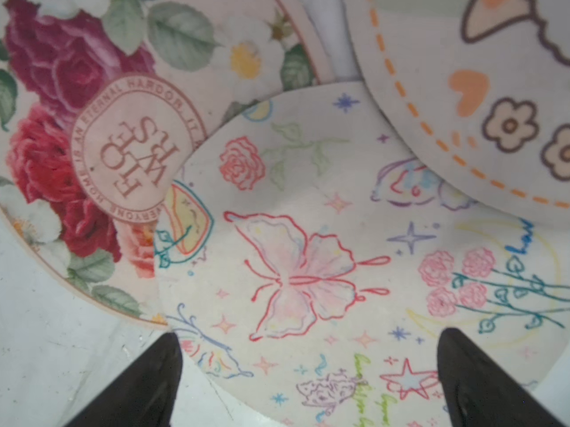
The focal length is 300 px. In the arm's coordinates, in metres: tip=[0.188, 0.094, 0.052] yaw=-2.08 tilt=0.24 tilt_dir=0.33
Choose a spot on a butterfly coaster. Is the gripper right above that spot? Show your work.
Butterfly coaster: at (302, 267)
Spot straight below the gripper: (325, 272)
Error right in the picture ≈ -0.011 m
Error up in the picture ≈ 0.001 m
Picture right, in the arm's axes = (cos(yaw), sin(yaw)) = (cos(-2.08), sin(-2.08)) = (-0.487, -0.873)
Picture up, in the arm's axes = (-sin(yaw), cos(yaw)) = (0.873, -0.487)
Move = error right · picture right + error up · picture up = -0.011 · (-0.487, -0.873) + 0.001 · (0.873, -0.487) = (0.006, 0.009) m
Goal = tip + move = (0.188, 0.094) + (0.006, 0.009) = (0.194, 0.103) m
Distance to move = √(0.006² + 0.009²) = 0.011 m
Lined up (within 0.02 m)? 0.011 < 0.02, so yes
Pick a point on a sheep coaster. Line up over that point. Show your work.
Sheep coaster: at (531, 77)
Spot straight below the gripper: (325, 272)
Error right in the picture ≈ 0.067 m
Error up in the picture ≈ 0.077 m
Picture right, in the arm's axes = (cos(yaw), sin(yaw)) = (cos(-2.08), sin(-2.08)) = (-0.487, -0.873)
Picture up, in the arm's axes = (-sin(yaw), cos(yaw)) = (0.873, -0.487)
Move = error right · picture right + error up · picture up = 0.067 · (-0.487, -0.873) + 0.077 · (0.873, -0.487) = (0.035, -0.096) m
Goal = tip + move = (0.188, 0.094) + (0.035, -0.096) = (0.223, -0.002) m
Distance to move = √(0.035² + (-0.096)²) = 0.102 m
Lined up before moving (within 0.02 m)? 0.102 ≥ 0.02, so no
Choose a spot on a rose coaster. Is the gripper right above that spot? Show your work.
Rose coaster: at (72, 77)
Spot straight below the gripper: (325, 272)
Error right in the picture ≈ -0.109 m
Error up in the picture ≈ 0.077 m
Picture right, in the arm's axes = (cos(yaw), sin(yaw)) = (cos(-2.08), sin(-2.08)) = (-0.487, -0.873)
Picture up, in the arm's axes = (-sin(yaw), cos(yaw)) = (0.873, -0.487)
Move = error right · picture right + error up · picture up = -0.109 · (-0.487, -0.873) + 0.077 · (0.873, -0.487) = (0.120, 0.058) m
Goal = tip + move = (0.188, 0.094) + (0.120, 0.058) = (0.308, 0.152) m
Distance to move = √(0.120² + 0.058²) = 0.133 m
Lined up (within 0.02 m)? 0.133 ≥ 0.02, so no
